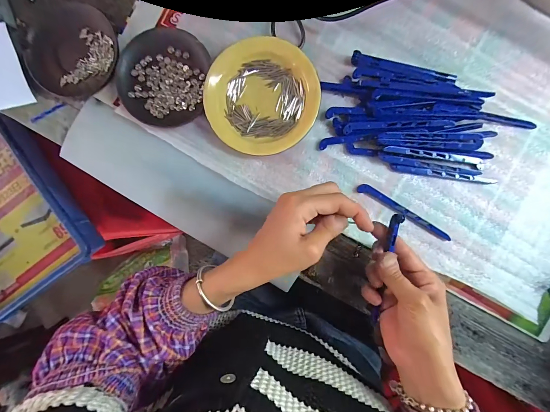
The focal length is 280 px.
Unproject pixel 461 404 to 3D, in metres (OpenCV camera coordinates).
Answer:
(0.162, 0.173, 0.241)

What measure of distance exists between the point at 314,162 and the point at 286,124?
0.192 ft

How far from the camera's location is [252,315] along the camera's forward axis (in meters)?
0.380

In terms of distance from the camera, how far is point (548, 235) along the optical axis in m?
0.325

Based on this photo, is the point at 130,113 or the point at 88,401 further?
the point at 130,113

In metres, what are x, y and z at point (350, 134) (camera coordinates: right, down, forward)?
(0.091, -0.086, 0.332)

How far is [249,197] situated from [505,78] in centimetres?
33.2

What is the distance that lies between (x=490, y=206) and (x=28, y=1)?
63.7cm

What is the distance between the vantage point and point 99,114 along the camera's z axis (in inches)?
13.79

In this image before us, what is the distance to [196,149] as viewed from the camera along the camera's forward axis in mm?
351

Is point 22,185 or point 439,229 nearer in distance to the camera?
point 439,229

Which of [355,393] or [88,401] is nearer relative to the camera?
[88,401]

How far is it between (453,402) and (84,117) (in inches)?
19.63

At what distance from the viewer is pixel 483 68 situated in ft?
1.071

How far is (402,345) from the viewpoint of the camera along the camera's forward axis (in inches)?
10.31

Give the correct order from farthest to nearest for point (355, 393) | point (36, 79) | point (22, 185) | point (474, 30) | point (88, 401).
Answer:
point (22, 185) → point (36, 79) → point (474, 30) → point (355, 393) → point (88, 401)

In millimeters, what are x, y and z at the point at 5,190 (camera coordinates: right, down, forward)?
(-520, -29, 536)

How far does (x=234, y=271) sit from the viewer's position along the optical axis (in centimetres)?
26.0

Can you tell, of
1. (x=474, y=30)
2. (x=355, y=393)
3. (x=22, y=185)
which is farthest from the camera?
(x=22, y=185)

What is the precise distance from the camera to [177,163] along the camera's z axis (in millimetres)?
352

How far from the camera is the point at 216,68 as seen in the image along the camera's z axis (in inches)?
13.18

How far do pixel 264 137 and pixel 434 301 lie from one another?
0.825 ft

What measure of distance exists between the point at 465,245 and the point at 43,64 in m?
0.575
